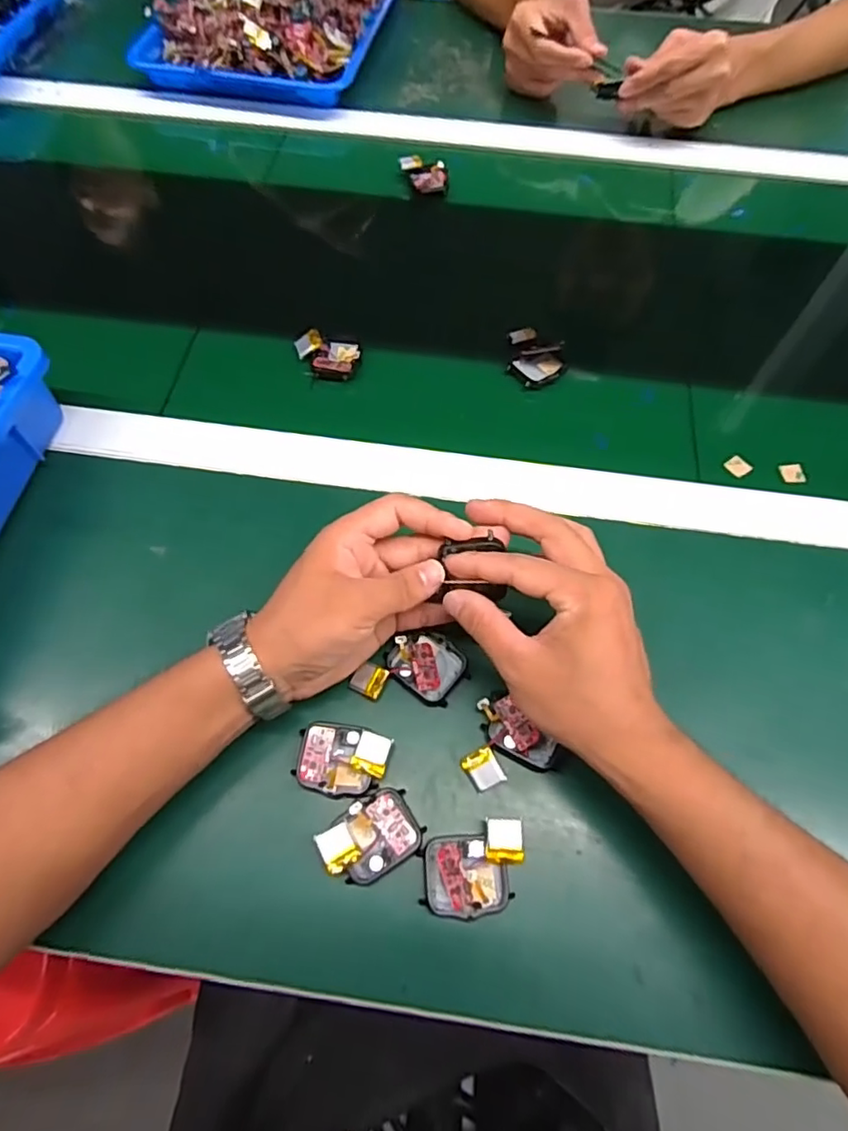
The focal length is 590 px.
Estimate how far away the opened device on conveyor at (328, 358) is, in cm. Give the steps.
Opposite edges: (294, 344), (360, 364)
True span: about 5.6 cm
Span in the image = sqrt((360 - 294)^2 + (364 - 344)^2) = 69 px
Distance = focal length * true span / span in the image = 590 * 5.6 / 69 = 47.9 cm
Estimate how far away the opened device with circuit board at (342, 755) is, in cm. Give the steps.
Opposite edges: (298, 750), (385, 773)
True span: about 5.1 cm
Span in the image = sqrt((385 - 298)^2 + (773 - 750)^2) = 90 px
Distance = focal length * true span / span in the image = 590 * 5.1 / 90 = 33.4 cm
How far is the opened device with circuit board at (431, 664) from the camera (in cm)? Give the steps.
Opposite edges: (394, 637), (456, 685)
True span: about 4.8 cm
Span in the image = sqrt((456 - 394)^2 + (685 - 637)^2) = 78 px
Distance = focal length * true span / span in the image = 590 * 4.8 / 78 = 36.3 cm
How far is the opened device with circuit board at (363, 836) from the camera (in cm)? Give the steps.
Opposite edges: (324, 868), (411, 810)
True span: about 5.6 cm
Span in the image = sqrt((411 - 324)^2 + (868 - 810)^2) = 105 px
Distance = focal length * true span / span in the image = 590 * 5.6 / 105 = 31.5 cm
